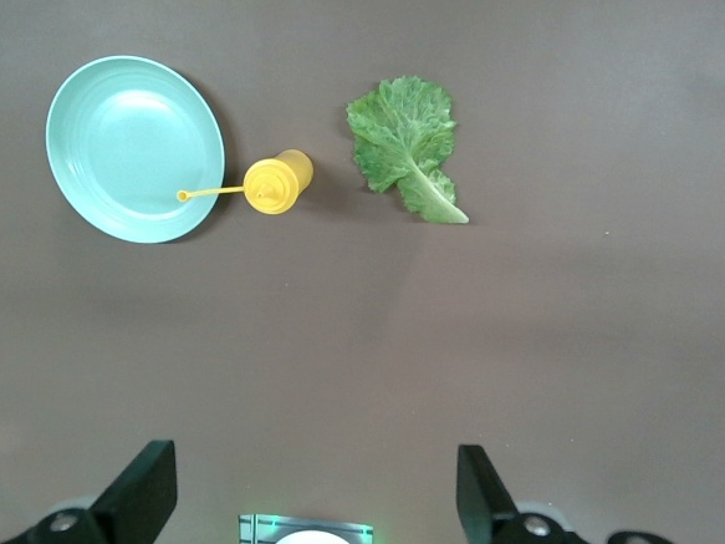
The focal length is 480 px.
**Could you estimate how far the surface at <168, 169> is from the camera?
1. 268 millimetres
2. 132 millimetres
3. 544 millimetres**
3

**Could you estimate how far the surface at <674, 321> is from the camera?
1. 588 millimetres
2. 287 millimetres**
1

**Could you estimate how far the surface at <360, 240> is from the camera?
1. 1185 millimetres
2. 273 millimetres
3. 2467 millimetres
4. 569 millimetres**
4

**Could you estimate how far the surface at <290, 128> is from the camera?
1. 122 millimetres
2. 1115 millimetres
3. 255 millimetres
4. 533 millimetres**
4

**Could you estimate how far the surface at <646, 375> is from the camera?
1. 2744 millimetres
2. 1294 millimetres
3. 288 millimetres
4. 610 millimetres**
4

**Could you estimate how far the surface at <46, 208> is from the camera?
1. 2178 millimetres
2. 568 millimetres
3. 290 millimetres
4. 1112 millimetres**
2

